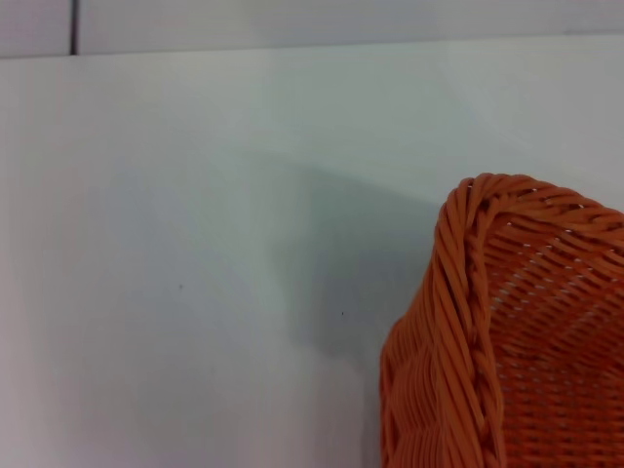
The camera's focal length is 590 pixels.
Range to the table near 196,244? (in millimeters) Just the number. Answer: 286
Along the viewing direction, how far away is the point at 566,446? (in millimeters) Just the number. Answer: 286
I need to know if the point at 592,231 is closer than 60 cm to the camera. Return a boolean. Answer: true
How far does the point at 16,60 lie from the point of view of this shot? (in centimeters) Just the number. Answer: 29.8
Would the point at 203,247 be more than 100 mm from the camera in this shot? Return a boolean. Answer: true
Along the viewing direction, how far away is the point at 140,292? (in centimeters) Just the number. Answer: 26.5
